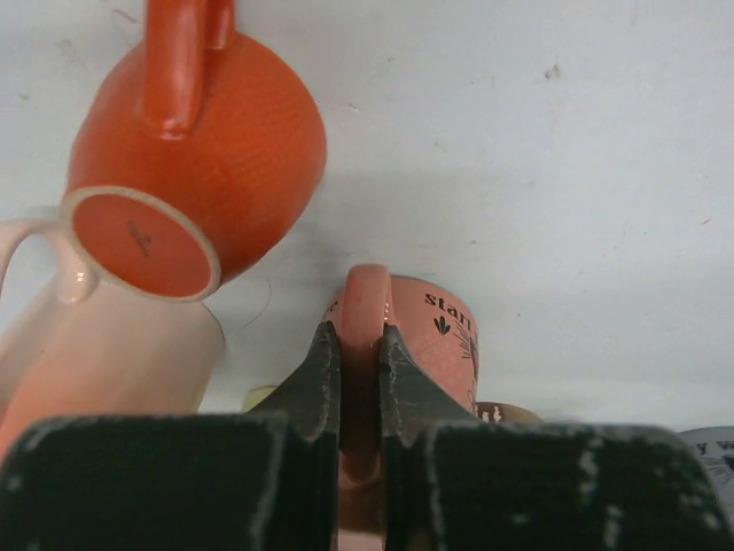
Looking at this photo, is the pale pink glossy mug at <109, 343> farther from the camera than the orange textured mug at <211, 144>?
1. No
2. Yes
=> 2
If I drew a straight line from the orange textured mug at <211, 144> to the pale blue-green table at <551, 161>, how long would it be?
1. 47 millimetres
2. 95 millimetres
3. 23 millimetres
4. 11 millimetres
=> 2
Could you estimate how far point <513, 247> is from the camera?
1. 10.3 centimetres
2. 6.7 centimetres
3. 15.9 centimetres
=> 3
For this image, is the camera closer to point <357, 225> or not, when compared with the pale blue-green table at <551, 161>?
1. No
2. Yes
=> 1
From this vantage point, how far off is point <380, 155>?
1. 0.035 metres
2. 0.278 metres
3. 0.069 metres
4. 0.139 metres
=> 4
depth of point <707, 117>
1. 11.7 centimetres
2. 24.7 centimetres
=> 1
